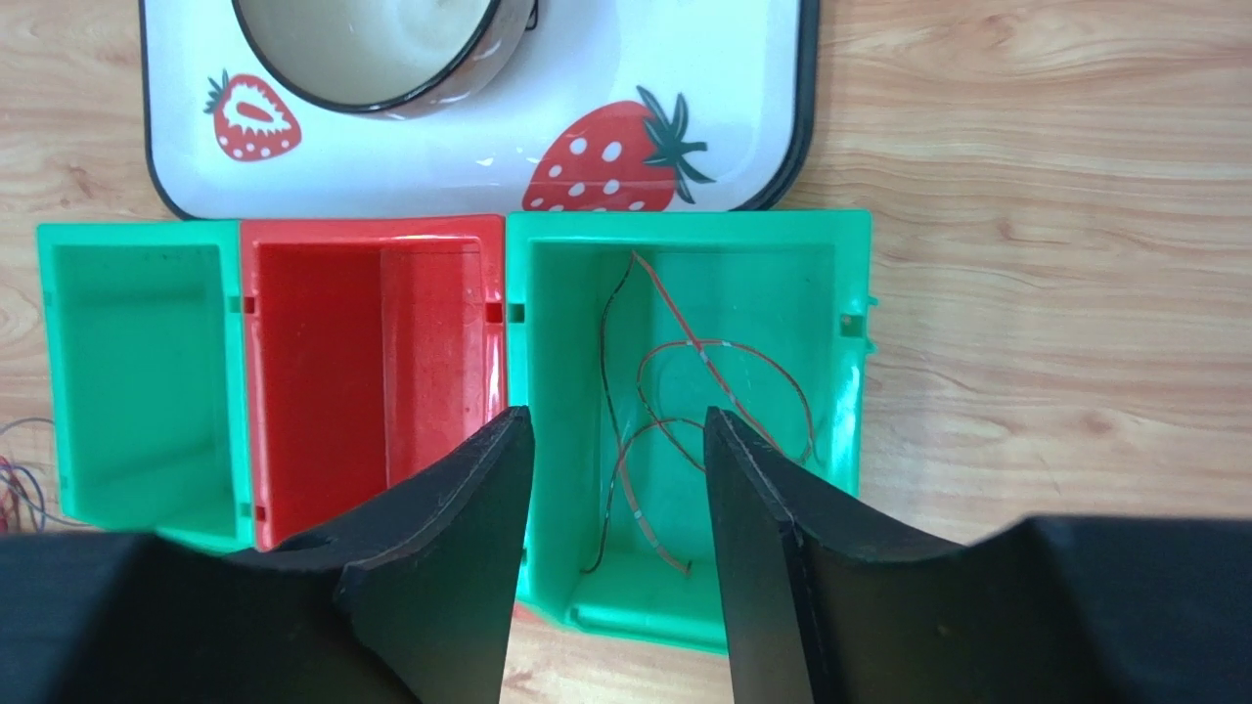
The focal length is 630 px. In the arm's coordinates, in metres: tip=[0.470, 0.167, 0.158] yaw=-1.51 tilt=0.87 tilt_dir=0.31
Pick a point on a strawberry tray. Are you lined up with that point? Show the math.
Strawberry tray: at (641, 113)
Going straight down, the gripper lands at: (708, 373)
Gap right in the image ≈ -0.028 m
Gap up in the image ≈ 0.116 m
Image right, in the arm's axes = (cos(yaw), sin(yaw)) = (cos(-1.51), sin(-1.51)) = (0.061, -0.998)
Image up, in the arm's axes = (-sin(yaw), cos(yaw)) = (0.998, 0.061)
Move = gap right × image right + gap up × image up = -0.028 × (0.061, -0.998) + 0.116 × (0.998, 0.061) = (0.114, 0.035) m
Target = tip + move = (0.470, 0.167) + (0.114, 0.035) = (0.584, 0.202) m
Distance to move = √(0.114² + 0.035²) = 0.119 m
Lined up (within 0.02 m)? 0.119 ≥ 0.02, so no
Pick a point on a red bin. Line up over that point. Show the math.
Red bin: at (372, 291)
Going straight down, the gripper lands at: (708, 373)
Gap right in the image ≈ -0.171 m
Gap up in the image ≈ 0.040 m
Image right, in the arm's axes = (cos(yaw), sin(yaw)) = (cos(-1.51), sin(-1.51)) = (0.061, -0.998)
Image up, in the arm's axes = (-sin(yaw), cos(yaw)) = (0.998, 0.061)
Move = gap right × image right + gap up × image up = -0.171 × (0.061, -0.998) + 0.040 × (0.998, 0.061) = (0.029, 0.173) m
Target = tip + move = (0.470, 0.167) + (0.029, 0.173) = (0.499, 0.340) m
Distance to move = √(0.029² + 0.173²) = 0.175 m
Lined up before moving (within 0.02 m)? 0.175 ≥ 0.02, so no
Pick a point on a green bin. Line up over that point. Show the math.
Green bin: at (141, 280)
Going straight down, the gripper lands at: (708, 373)
Gap right in the image ≈ -0.289 m
Gap up in the image ≈ 0.049 m
Image right, in the arm's axes = (cos(yaw), sin(yaw)) = (cos(-1.51), sin(-1.51)) = (0.061, -0.998)
Image up, in the arm's axes = (-sin(yaw), cos(yaw)) = (0.998, 0.061)
Move = gap right × image right + gap up × image up = -0.289 × (0.061, -0.998) + 0.049 × (0.998, 0.061) = (0.031, 0.291) m
Target = tip + move = (0.470, 0.167) + (0.031, 0.291) = (0.501, 0.458) m
Distance to move = √(0.031² + 0.291²) = 0.293 m
Lined up before moving (within 0.02 m)? 0.293 ≥ 0.02, so no
